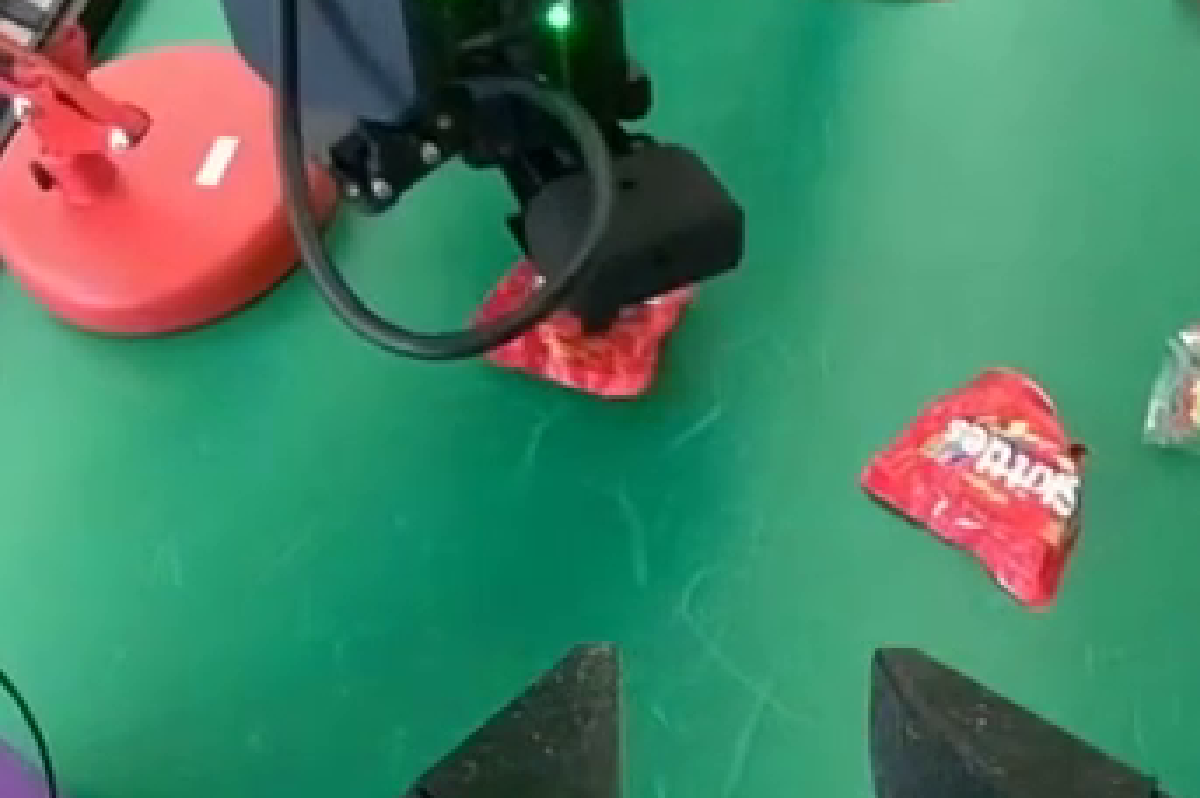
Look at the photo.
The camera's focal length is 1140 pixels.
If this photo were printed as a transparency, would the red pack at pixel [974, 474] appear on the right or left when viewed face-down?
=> left
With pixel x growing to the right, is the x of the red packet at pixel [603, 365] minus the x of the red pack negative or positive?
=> negative
